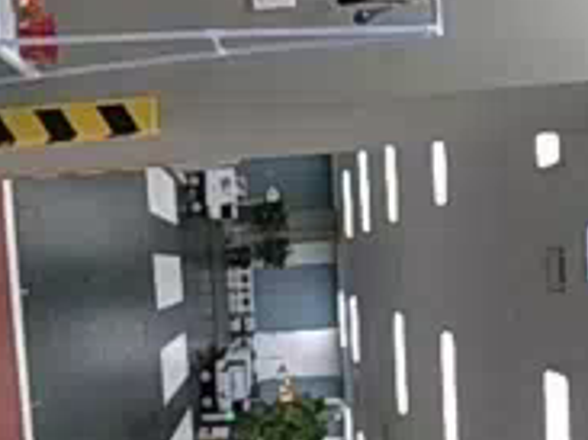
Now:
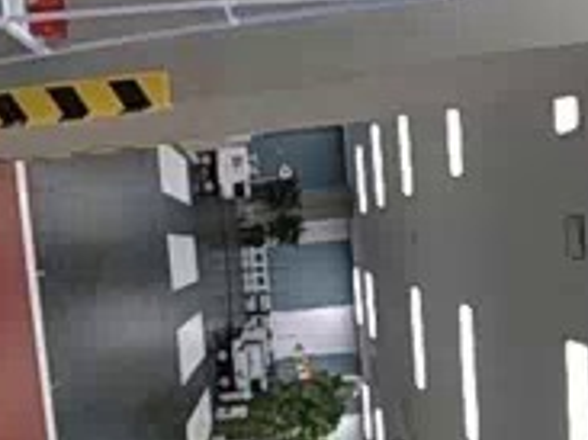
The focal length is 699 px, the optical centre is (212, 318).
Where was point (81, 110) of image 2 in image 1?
[69, 133]
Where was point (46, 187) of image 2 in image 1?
[32, 206]
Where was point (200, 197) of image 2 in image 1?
[188, 217]
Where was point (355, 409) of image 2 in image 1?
[336, 432]
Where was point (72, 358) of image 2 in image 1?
[53, 376]
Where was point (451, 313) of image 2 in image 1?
[433, 339]
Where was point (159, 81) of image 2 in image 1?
[147, 107]
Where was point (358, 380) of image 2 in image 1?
[340, 403]
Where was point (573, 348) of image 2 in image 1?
[551, 377]
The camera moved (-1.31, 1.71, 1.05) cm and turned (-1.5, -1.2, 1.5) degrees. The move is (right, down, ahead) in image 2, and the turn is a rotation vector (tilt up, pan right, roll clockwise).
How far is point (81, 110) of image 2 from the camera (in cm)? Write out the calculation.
Same point in image 1: (69, 133)
Lens distortion: small
Without the rotation = (69, 133) rotated by (1.5, 1.2, -1.5) degrees = (78, 118)
Parallax in y = 118 − 110 = 8 px, too small to triangulate
Depth ≈ 208.2 cm
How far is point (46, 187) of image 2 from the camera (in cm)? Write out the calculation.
Same point in image 1: (32, 206)
Lens distortion: small
Without the rotation = (32, 206) rotated by (1.5, 1.2, -1.5) degrees = (44, 192)
Parallax in y = 192 − 187 = 5 px, too small to triangulate
Depth ≈ 339.6 cm
